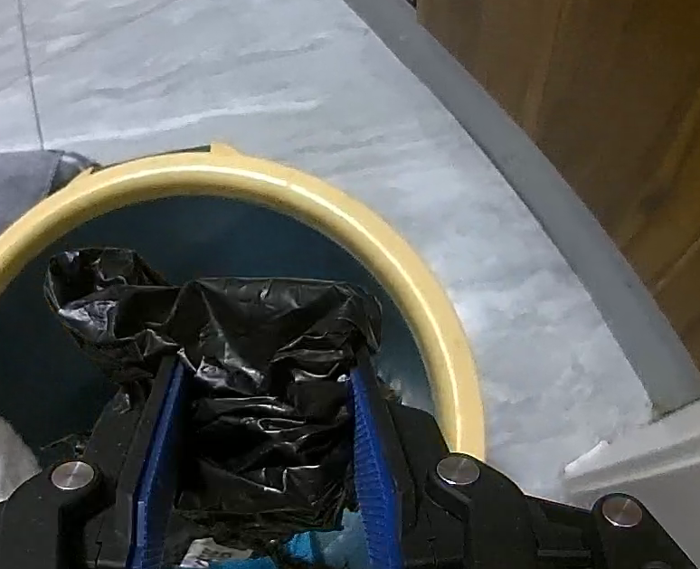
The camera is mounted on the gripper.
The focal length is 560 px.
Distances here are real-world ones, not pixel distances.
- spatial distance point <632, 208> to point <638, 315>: 11 centimeters
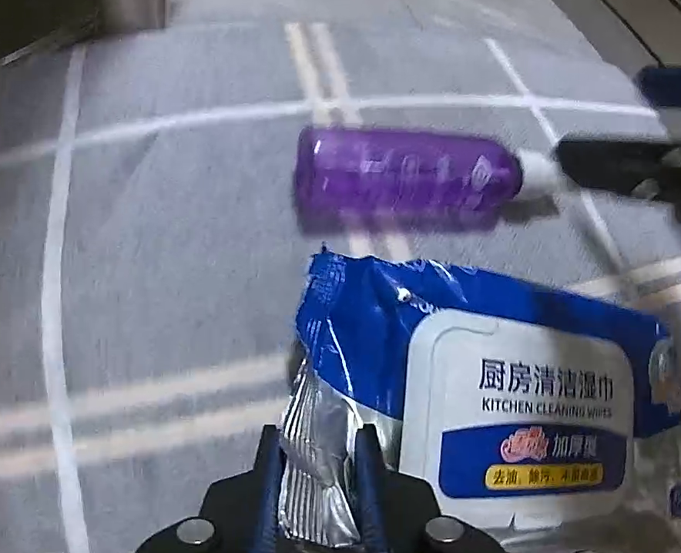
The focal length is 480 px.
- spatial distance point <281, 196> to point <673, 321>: 20 centimeters
